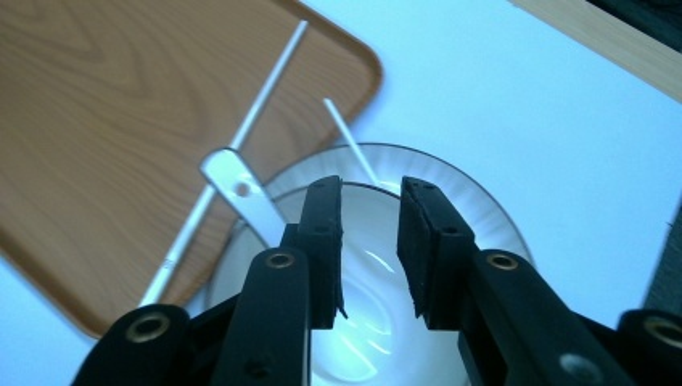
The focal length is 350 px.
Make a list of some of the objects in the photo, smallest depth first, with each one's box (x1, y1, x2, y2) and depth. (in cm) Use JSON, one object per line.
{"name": "clear glass bowl", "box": [207, 143, 529, 386], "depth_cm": 18.2}
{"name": "white stick", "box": [140, 21, 307, 307], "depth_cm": 21.3}
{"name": "brown wooden tray", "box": [0, 0, 381, 336], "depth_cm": 24.5}
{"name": "white stick", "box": [323, 98, 380, 187], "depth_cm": 25.6}

